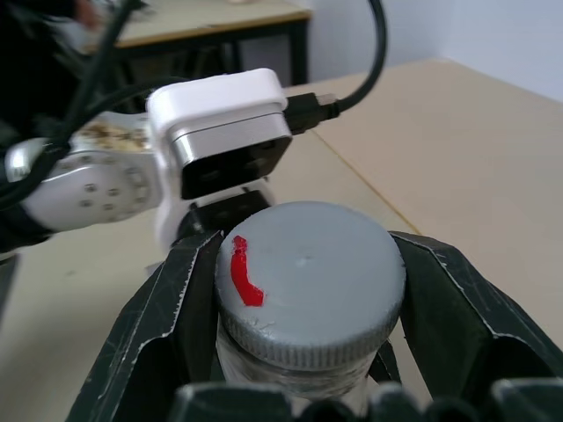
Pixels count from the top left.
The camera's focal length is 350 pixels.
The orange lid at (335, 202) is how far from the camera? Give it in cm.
Not visible
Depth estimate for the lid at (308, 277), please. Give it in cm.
Around 8.2 centimetres
